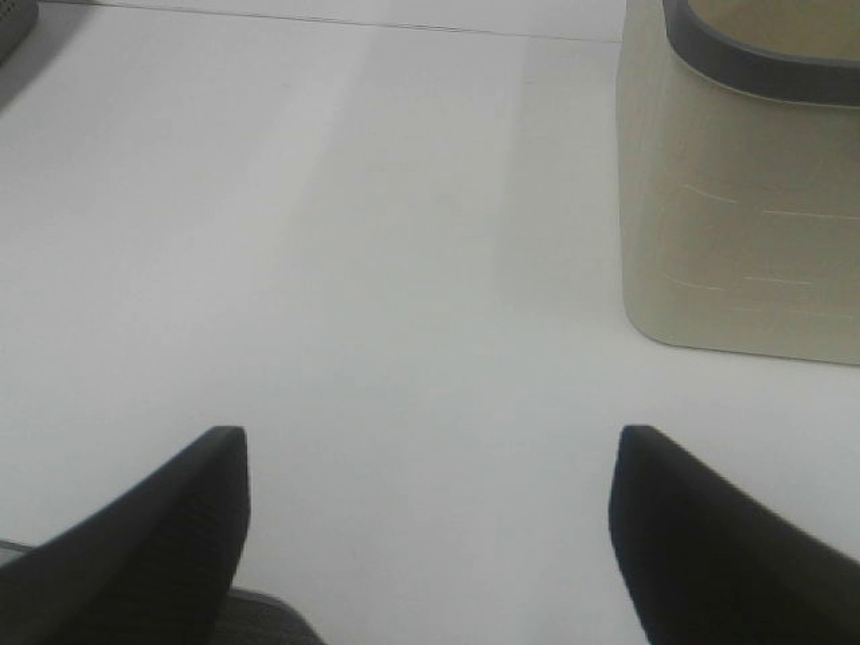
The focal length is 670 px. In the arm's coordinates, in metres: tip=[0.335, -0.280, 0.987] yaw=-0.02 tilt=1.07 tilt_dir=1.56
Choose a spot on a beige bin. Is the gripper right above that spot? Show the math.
Beige bin: at (741, 229)
Spot straight below the gripper: below the picture
Gap right in the picture ≈ 0.159 m
Gap up in the picture ≈ 0.192 m
Picture right, in the arm's axes = (cos(yaw), sin(yaw)) = (cos(-0.02), sin(-0.02)) = (1.000, -0.020)
Picture up, in the arm's axes = (-sin(yaw), cos(yaw)) = (0.020, 1.000)
Move = gap right × picture right + gap up × picture up = 0.159 × (1.000, -0.020) + 0.192 × (0.020, 1.000) = (0.163, 0.189) m
Goal = tip + move = (0.335, -0.280) + (0.163, 0.189) = (0.498, -0.091) m
Length of the move = √(0.163² + 0.189²) = 0.250 m
Lined up (within 0.02 m)? 0.250 ≥ 0.02, so no
